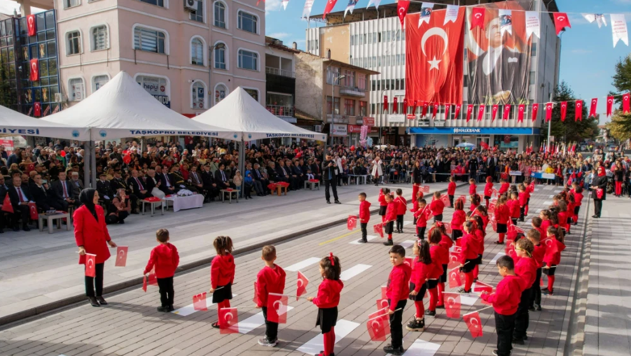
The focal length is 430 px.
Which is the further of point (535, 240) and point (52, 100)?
point (52, 100)

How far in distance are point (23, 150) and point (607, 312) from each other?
1979 cm

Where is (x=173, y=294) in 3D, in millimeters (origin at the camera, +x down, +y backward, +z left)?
(1925, -7051, 2335)

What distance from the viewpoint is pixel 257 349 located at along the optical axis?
5496mm

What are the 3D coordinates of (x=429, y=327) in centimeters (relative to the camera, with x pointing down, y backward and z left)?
(221, -622, -169)

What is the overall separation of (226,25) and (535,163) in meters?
24.4

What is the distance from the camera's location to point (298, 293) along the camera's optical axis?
18.6 feet

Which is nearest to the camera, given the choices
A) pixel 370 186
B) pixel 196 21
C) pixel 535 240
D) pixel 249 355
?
pixel 249 355

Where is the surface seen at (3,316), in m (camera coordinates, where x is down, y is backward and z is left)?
(1.98, -6.13, 4.45)

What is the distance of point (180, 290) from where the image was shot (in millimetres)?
7630

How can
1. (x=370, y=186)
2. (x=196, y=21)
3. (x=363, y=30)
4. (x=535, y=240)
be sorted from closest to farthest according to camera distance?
(x=535, y=240), (x=370, y=186), (x=196, y=21), (x=363, y=30)

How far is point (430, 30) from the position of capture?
37.2 m

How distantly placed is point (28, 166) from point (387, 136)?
55676 mm

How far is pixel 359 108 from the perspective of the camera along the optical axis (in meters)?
54.9

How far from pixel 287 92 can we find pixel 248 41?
8489mm

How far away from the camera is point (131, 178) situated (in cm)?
1419

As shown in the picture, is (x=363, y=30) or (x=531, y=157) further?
(x=363, y=30)

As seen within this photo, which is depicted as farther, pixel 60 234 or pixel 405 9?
pixel 405 9

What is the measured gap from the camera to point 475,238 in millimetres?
7143

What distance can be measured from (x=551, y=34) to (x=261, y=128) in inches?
2222

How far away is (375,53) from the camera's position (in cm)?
6358

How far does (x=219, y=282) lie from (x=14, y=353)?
8.47 ft

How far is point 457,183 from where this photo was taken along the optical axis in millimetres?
26581
